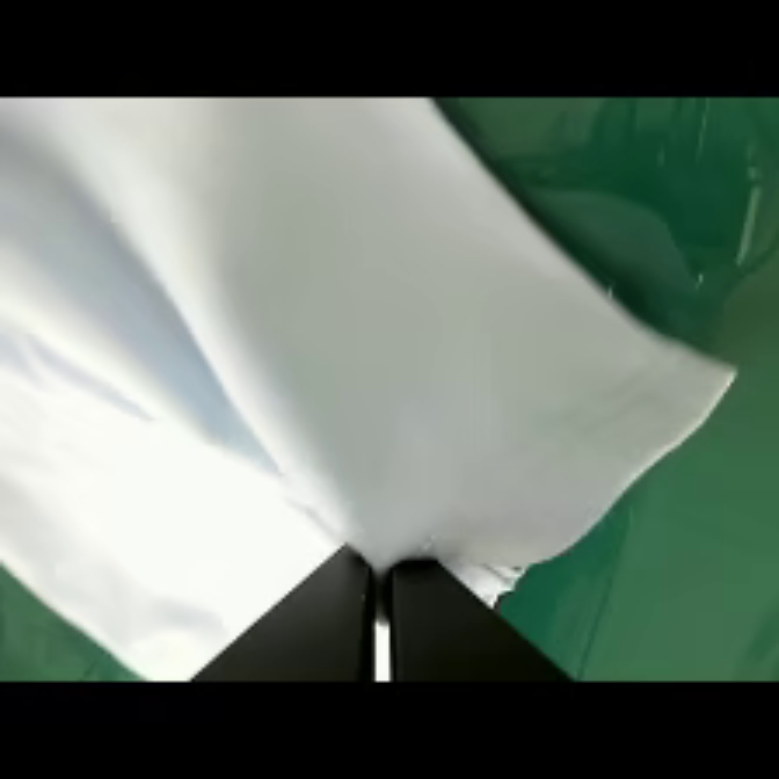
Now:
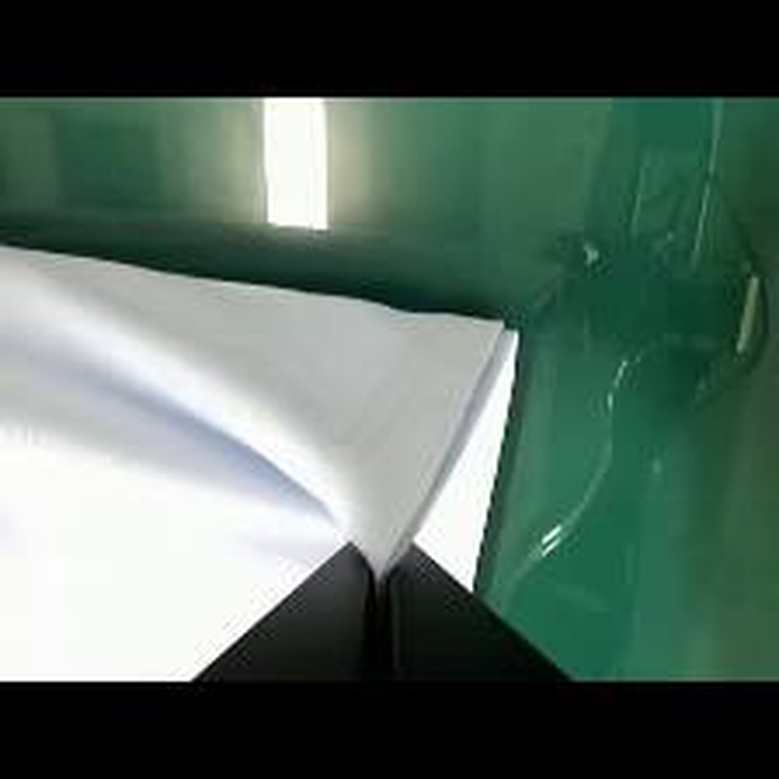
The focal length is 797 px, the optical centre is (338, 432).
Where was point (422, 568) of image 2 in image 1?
on the gripper
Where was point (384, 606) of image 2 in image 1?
on the gripper
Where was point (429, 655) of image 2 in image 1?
on the gripper
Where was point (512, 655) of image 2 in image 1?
on the gripper
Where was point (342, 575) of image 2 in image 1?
on the gripper
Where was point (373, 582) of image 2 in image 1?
on the gripper
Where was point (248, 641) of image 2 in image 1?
on the gripper
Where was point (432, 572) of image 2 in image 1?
on the gripper
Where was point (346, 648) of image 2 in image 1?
on the gripper
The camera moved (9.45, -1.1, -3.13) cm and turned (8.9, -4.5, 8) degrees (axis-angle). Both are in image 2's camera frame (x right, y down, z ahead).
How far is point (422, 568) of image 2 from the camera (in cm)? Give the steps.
Match in image 1: it moves with the camera, so can't triangulate
Depth ≈ 14.2 cm
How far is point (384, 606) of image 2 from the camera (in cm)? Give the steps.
Match in image 1: it moves with the camera, so can't triangulate
Depth ≈ 13.8 cm
